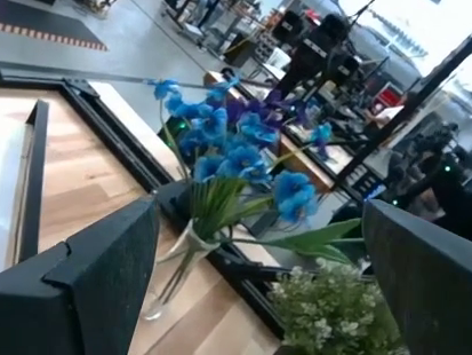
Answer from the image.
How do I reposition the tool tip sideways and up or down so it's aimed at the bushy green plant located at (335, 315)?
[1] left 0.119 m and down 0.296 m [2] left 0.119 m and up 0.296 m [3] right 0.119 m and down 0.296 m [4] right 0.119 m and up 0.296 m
3
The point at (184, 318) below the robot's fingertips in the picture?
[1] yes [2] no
1
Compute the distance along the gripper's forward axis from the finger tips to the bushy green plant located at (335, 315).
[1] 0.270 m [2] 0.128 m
1
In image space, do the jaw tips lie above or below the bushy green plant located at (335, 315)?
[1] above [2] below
1
